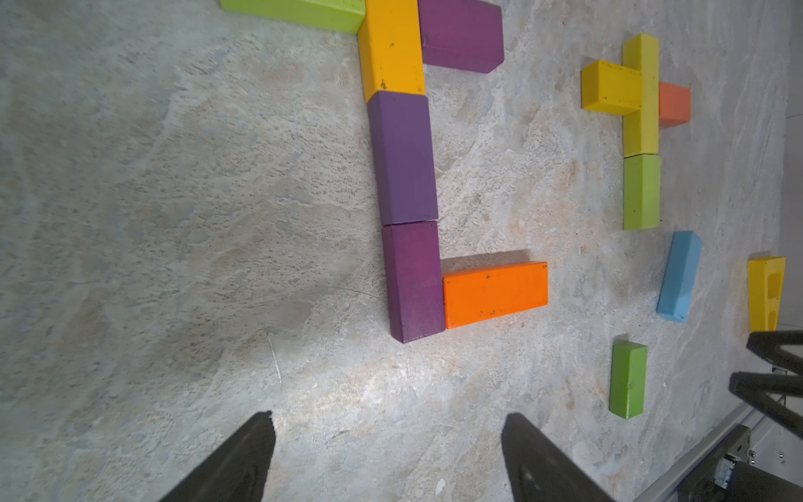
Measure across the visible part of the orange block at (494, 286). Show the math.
Physical span ≈ 2.9 cm
Edges: (492, 266), (499, 315)
Apparent span = sqrt((499 - 492)^2 + (315 - 266)^2) = 49 px
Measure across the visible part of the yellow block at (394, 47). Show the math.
Physical span ≈ 3.1 cm
Edges: (359, 51), (421, 45)
Apparent span = sqrt((421 - 359)^2 + (51 - 45)^2) = 62 px
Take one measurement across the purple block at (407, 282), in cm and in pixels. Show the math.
Physical span ≈ 3.0 cm
Edges: (387, 284), (441, 279)
Apparent span = sqrt((441 - 387)^2 + (284 - 279)^2) = 54 px
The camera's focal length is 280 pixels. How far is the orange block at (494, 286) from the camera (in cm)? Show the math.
Depth = focal length * physical span / apparent span = 280 * 2.9 / 49 = 16.6 cm
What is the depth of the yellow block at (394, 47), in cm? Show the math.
Depth = focal length * physical span / apparent span = 280 * 3.1 / 62 = 14.0 cm
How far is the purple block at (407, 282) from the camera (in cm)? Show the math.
Depth = focal length * physical span / apparent span = 280 * 3.0 / 54 = 15.6 cm
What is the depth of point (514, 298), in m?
0.178
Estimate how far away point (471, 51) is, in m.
0.155
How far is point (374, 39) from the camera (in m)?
0.129
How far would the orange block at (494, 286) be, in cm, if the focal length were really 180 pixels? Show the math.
Depth = focal length * physical span / apparent span = 180 * 2.9 / 49 = 10.7 cm
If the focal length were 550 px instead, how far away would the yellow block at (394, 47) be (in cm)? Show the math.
Depth = focal length * physical span / apparent span = 550 * 3.1 / 62 = 27.5 cm
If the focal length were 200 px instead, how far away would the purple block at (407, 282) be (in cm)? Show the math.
Depth = focal length * physical span / apparent span = 200 * 3.0 / 54 = 11.1 cm
